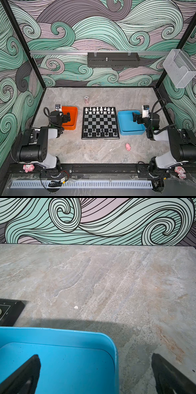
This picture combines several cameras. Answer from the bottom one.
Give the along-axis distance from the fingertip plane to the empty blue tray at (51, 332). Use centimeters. 4.4 cm forward.
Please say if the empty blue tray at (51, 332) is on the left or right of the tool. Left, judging by the image.
